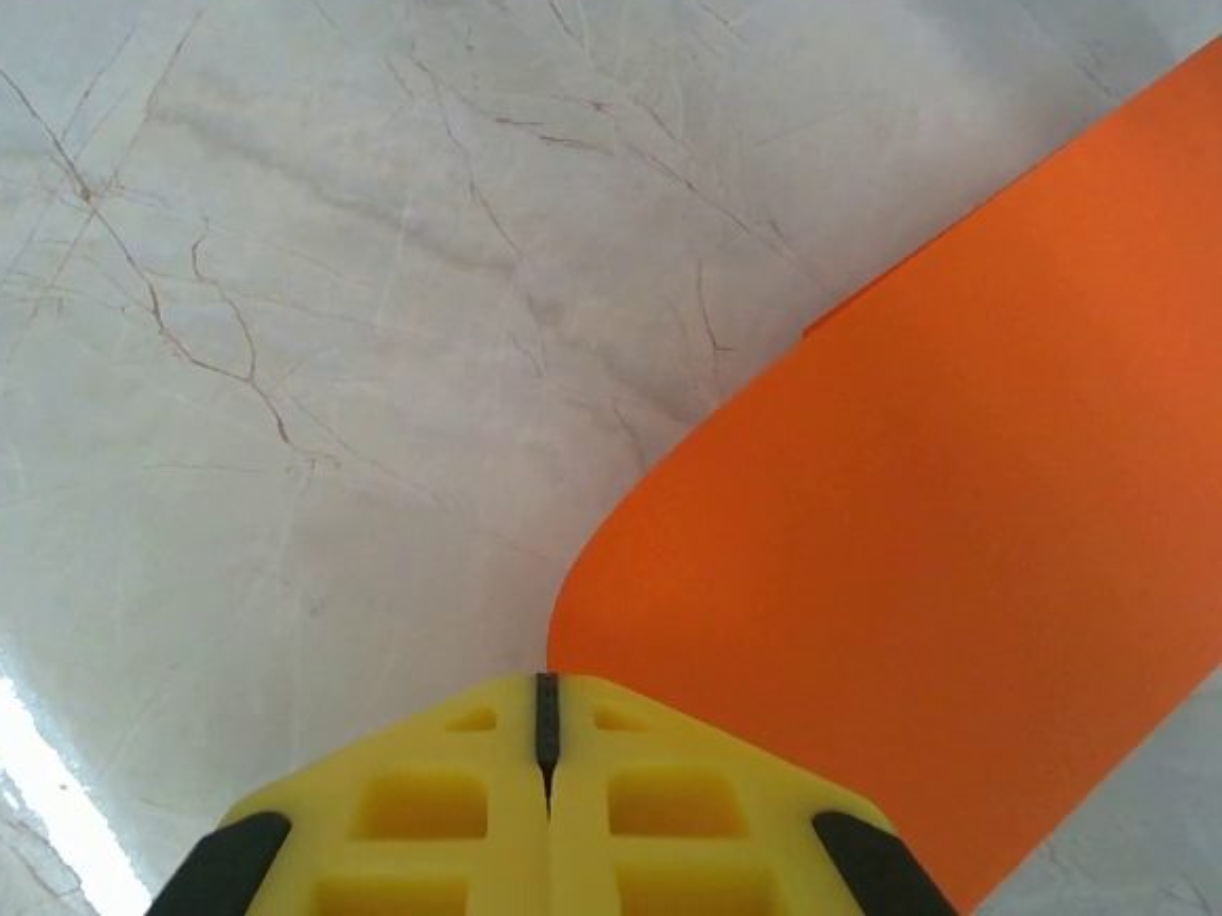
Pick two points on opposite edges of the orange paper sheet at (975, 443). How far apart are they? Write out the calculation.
Real span ≈ 8.8 cm
Endpoints: (841, 308), (1204, 674)
Apparent span = √((1204 - 841)² + (674 - 308)²) = 515 px
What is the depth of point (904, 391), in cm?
13.1
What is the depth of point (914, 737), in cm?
12.3
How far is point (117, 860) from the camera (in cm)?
11.9
